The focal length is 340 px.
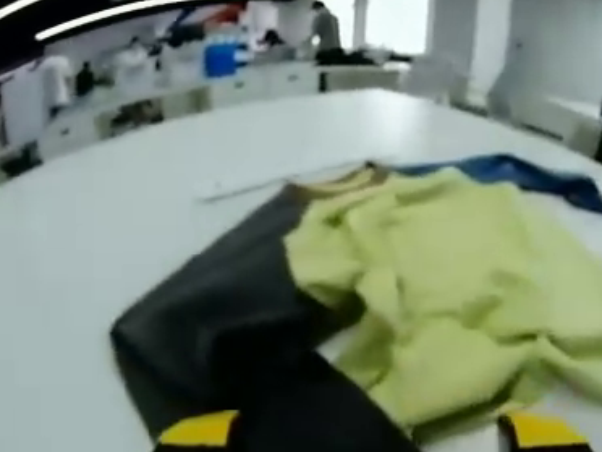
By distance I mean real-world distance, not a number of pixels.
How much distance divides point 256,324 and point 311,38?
4992 mm

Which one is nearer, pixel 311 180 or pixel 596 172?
pixel 311 180

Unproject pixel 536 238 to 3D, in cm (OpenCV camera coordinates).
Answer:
(21.9, 0.6, 26.9)

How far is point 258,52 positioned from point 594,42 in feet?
15.05

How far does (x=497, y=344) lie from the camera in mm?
169

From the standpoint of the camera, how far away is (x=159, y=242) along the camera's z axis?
315 mm

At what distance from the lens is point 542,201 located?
0.35 metres

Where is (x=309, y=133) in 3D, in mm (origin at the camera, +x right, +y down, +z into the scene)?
(12, -166, 606)

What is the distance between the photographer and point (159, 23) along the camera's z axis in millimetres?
4647

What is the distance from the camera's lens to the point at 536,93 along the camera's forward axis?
3.53 metres

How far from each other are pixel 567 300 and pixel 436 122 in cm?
58.4

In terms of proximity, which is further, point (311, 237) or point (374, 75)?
point (374, 75)

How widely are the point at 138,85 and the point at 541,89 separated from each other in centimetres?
448.9

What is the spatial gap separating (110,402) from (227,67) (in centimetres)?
239.6

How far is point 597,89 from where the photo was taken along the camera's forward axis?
2822mm

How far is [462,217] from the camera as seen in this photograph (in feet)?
1.00

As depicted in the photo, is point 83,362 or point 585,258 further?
point 585,258

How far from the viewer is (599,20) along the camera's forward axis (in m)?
2.52

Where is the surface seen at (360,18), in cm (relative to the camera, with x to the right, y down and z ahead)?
(80.1, -353.3, 501.4)

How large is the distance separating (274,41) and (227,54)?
2.62 metres

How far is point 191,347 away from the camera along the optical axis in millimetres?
187

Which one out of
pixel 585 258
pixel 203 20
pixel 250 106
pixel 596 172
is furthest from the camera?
pixel 203 20

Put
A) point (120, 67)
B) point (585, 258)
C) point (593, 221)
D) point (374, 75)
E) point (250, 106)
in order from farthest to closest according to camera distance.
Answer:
point (374, 75)
point (120, 67)
point (250, 106)
point (593, 221)
point (585, 258)
